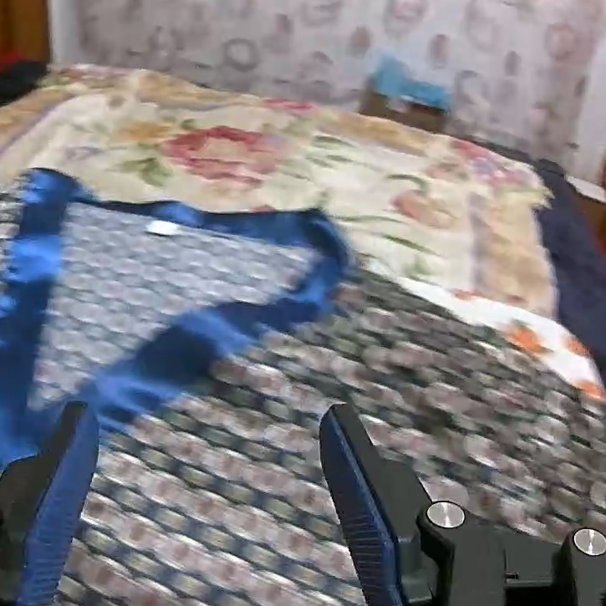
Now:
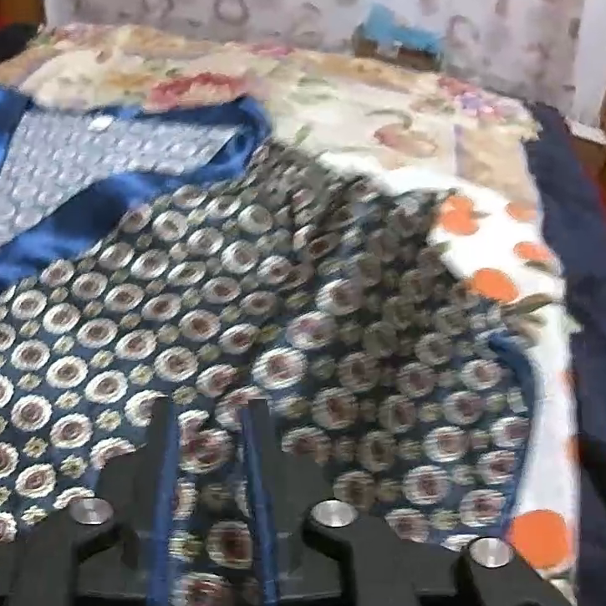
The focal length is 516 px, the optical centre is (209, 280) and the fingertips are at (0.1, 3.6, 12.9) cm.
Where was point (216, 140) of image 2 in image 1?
[291, 262]
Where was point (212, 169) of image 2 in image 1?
[294, 301]
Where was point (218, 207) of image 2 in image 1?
[314, 359]
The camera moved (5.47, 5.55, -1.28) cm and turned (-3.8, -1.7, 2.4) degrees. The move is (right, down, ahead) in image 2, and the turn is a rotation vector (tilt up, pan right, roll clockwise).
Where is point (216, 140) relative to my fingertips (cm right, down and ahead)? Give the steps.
Same point in image 1: (291, 262)
Lens distortion: small
Without the rotation = (291, 262) rotated by (3.8, 1.7, -2.4) degrees = (306, 224)
Disparity in x = 306 - 216 = 90 px
Pixels from centre = 306 - 209 = 97 px
Depth = (focal length * move right - pixels from centre * move ahead) / disparity = (516 * 5.47 - 97 * (-1.28)) / 90 = (2822.52 - (-124.16)) / 90 = 2946.68 / 90 = 32.7 cm
Right of the camera: about 0.4 cm
Down from the camera: about -9.2 cm
Offset = (right, down, depth) - fingertips = (0.4, -9.2, 32.7) - (0.1, 3.6, 12.9) = (0.3, -12.8, 19.8) cm
Between the fingers? no
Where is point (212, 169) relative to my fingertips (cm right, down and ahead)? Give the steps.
Same point in image 1: (294, 301)
Lens distortion: small
Without the rotation = (294, 301) rotated by (3.8, 1.7, -2.4) degrees = (310, 263)
Disparity in x = 310 - 212 = 98 px
Pixels from centre = 310 - 209 = 101 px
Depth = (focal length * move right - pixels from centre * move ahead) / disparity = (516 * 5.47 - 101 * (-1.28)) / 98 = (2822.52 - (-129.28)) / 98 = 2951.8 / 98 = 30.1 cm
Right of the camera = (x - centre x) * depth / focal length = (212 - 209) * 30.1 / 516 = 0.2 cm
Down from the camera = (y - centre y) * depth / focal length = (169 - 280) * 30.1 / 516 = -6.5 cm
Offset = (right, down, depth) - fingertips = (0.2, -6.5, 30.1) - (0.1, 3.6, 12.9) = (0.1, -10.1, 17.2) cm
Between the fingers? no
